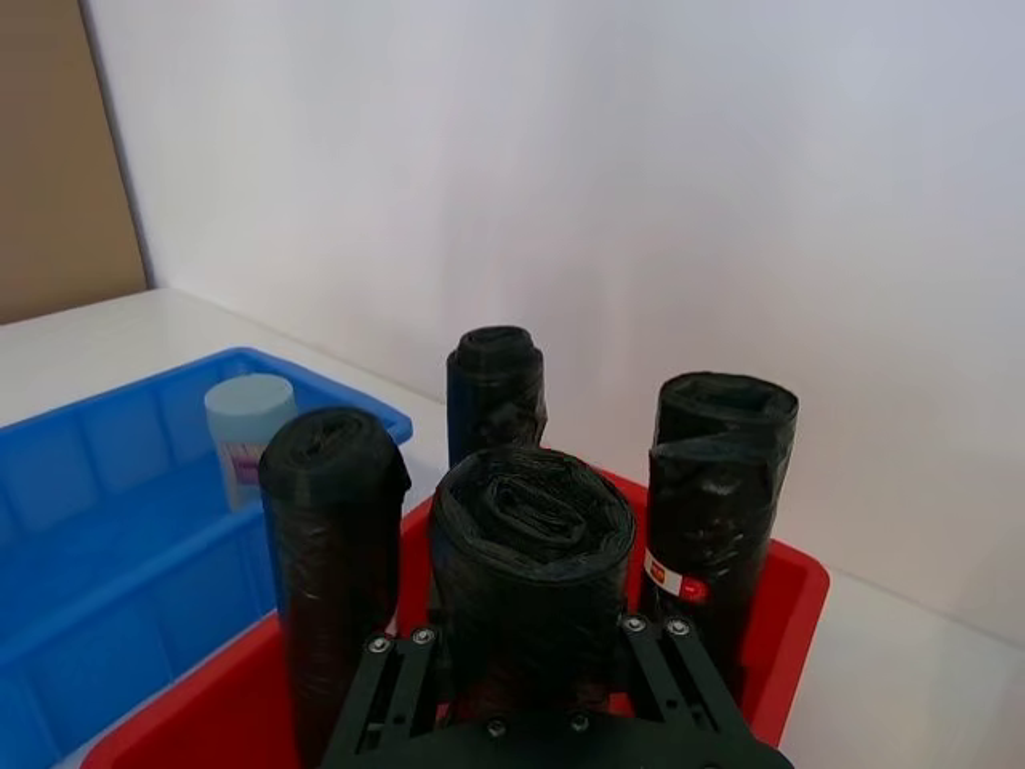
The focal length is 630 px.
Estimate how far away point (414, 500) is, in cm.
43.9
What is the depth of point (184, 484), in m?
0.423
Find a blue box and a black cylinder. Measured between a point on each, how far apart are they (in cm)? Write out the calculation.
Blue box: pixel (133, 572), depth: about 26.0 cm
Black cylinder: pixel (332, 468), depth: about 17.2 cm
Offset across the image: about 12.1 cm
Depth offset = 26.0 - 17.2 = 8.8 cm
Total distance = sqrt(offset across the image^2 + depth offset^2) = sqrt(12.1^2 + 8.8^2) = 15.0 cm
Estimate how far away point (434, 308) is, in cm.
50.9
